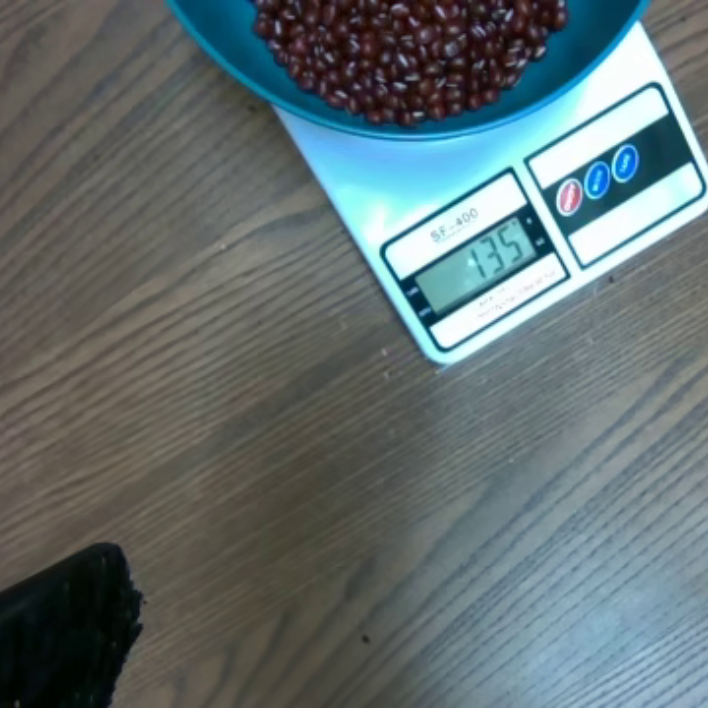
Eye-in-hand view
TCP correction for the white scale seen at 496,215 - right 2.1 cm and up 0.4 cm
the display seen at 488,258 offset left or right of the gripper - right 1.8 cm
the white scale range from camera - 28.0 cm
